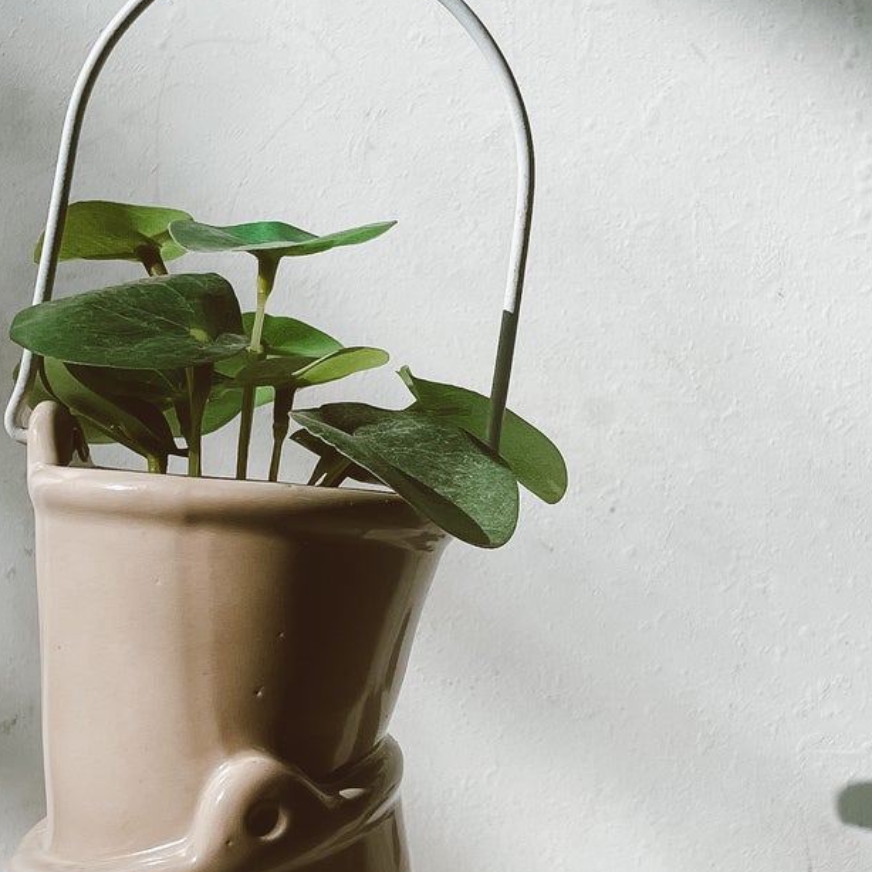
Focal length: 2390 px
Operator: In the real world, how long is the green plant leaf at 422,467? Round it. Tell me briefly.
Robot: Somewhere around 0.04 meters.
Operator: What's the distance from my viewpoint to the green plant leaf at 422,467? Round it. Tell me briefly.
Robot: 0.40 meters or so.
